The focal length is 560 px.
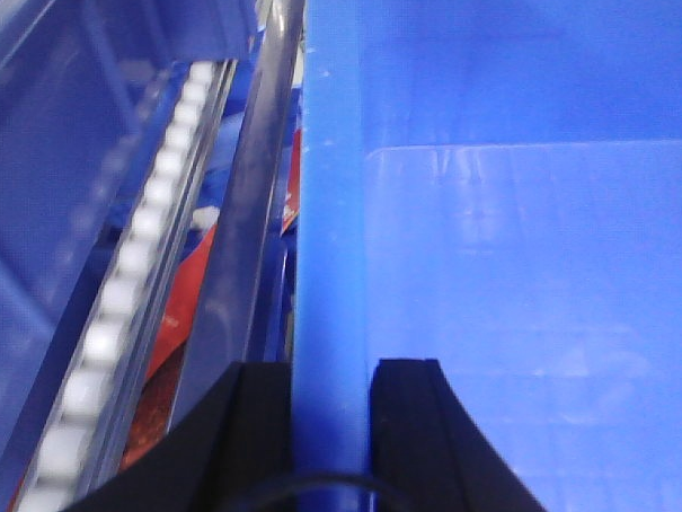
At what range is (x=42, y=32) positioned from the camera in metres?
0.307

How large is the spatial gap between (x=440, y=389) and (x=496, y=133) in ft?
0.817

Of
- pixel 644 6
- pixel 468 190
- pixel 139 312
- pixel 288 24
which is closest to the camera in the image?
pixel 644 6

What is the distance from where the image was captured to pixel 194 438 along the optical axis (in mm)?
84

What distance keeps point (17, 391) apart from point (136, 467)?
0.275m

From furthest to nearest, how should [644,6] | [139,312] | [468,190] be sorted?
1. [139,312]
2. [468,190]
3. [644,6]

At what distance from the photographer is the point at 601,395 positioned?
0.264 meters

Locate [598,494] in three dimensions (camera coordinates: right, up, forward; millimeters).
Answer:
(110, -102, 247)

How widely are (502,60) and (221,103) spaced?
13.19 inches

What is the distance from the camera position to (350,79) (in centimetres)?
18.8

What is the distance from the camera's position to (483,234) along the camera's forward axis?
0.983 ft

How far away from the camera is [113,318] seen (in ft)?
1.273

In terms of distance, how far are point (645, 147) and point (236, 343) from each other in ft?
0.844

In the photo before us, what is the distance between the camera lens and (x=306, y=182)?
0.161 metres

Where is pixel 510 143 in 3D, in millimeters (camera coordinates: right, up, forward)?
(98, 65, 325)

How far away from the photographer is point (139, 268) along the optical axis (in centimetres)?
42.0

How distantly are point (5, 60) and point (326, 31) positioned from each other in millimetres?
178

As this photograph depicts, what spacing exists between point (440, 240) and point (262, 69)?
1.014 feet

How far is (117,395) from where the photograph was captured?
0.351 meters

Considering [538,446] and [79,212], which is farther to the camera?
[79,212]

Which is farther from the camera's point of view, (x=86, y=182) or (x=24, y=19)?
(x=86, y=182)

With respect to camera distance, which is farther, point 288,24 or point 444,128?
point 288,24

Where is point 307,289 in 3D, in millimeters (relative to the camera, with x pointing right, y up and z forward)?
(-8, -8, 136)
